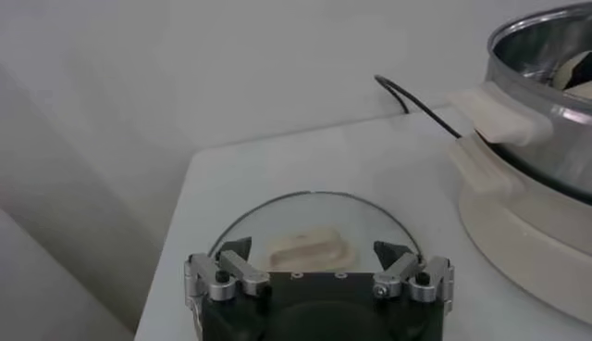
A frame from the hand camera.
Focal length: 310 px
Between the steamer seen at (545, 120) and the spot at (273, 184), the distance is 36.2 centimetres.
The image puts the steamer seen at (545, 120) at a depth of 22.7 centimetres.
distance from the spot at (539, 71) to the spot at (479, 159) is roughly 15.6 centimetres
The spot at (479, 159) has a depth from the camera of 29.7 centimetres.
